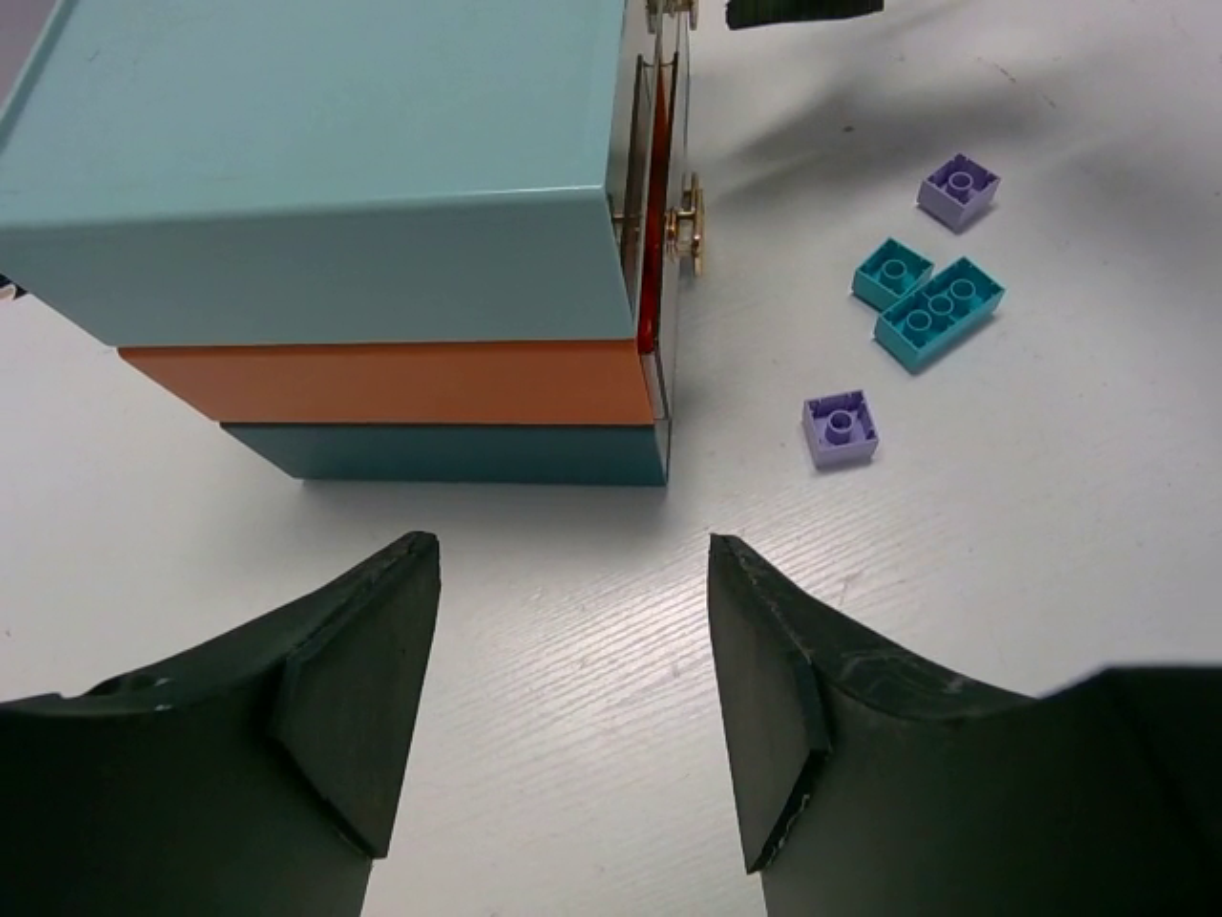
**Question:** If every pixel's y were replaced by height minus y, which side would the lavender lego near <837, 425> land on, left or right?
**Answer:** right

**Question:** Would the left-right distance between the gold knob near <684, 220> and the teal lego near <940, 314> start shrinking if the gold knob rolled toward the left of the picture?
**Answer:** no

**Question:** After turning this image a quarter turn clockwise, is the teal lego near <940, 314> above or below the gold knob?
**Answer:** below

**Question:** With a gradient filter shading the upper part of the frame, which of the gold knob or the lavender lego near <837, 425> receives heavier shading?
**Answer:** the gold knob

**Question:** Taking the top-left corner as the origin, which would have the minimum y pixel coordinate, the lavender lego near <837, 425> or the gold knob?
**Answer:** the gold knob

